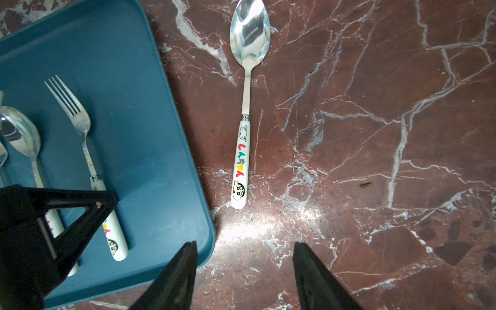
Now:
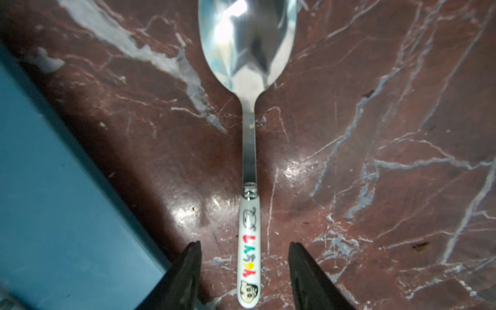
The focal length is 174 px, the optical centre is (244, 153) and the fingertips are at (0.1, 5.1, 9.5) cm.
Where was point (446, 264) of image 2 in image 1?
[393, 208]
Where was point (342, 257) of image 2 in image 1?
[307, 185]
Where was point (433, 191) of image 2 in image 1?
[364, 137]
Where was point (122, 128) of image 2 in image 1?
[187, 79]
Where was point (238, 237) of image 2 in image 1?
[236, 149]
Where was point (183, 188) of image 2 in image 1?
[210, 116]
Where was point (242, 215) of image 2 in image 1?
[239, 131]
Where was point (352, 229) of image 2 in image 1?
[311, 161]
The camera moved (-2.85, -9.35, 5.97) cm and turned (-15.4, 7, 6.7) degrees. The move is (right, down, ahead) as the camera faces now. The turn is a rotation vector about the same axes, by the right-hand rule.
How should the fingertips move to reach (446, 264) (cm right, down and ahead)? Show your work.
Match in image 1: (393, 208)
Lens distortion: small
With the camera's turn undone = (393, 208) rotated by (15.4, -7, -6.7) degrees = (358, 143)
Shift in y = 143 − 264 = -121 px
Pixels from centre = 143 − 153 = -10 px
Depth = (focal length × move down − pixels from centre × move ahead) ÷ shift = (174 × (-9.35) − (-10) × 5.97) ÷ (-121) = (-1626.9 − (-59.7)) ÷ (-121) = -1567.2 ÷ (-121) = 13.0 cm
Right of the camera ≈ 15.2 cm
Down from the camera ≈ 7.8 cm
Offset = (right, down, depth) − fingertips = (15.2, 7.8, 13.0) − (0.1, 5.1, 9.5) = (15.1, 2.7, 3.5) cm
Between the fingers? no
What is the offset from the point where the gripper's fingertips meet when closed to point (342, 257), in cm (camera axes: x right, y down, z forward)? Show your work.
Match in image 1: (307, 185)
Lens distortion: small
With the camera's turn undone = (307, 185) rotated by (15.4, -7, -6.7) degrees = (284, 132)
Shift in y = 132 − 257 = -125 px
Pixels from centre = 132 − 153 = -21 px
Depth = (focal length × move down − pixels from centre × move ahead) ÷ shift = (174 × (-9.35) − (-21) × 5.97) ÷ (-125) = (-1626.9 − (-125.37)) ÷ (-125) = -1501.53 ÷ (-125) = 12.0 cm
Right of the camera ≈ 6.8 cm
Down from the camera ≈ 6.7 cm
Offset = (right, down, depth) − fingertips = (6.8, 6.7, 12.0) − (0.1, 5.1, 9.5) = (6.7, 1.6, 2.5) cm
Between the fingers? no
